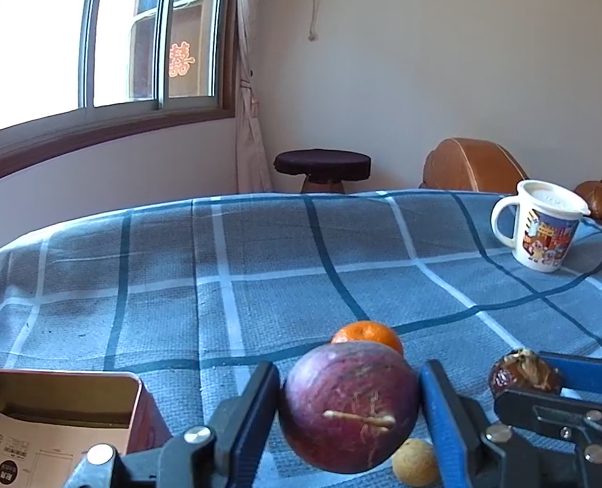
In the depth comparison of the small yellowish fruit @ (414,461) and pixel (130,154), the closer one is the small yellowish fruit @ (414,461).
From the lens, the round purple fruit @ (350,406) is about 0.091 m away.
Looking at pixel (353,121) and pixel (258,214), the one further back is pixel (353,121).
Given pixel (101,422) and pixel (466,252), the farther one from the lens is pixel (466,252).
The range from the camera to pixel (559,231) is 0.323 m.
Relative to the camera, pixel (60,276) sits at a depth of 0.293 m.
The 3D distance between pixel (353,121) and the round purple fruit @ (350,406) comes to 2.462 m.
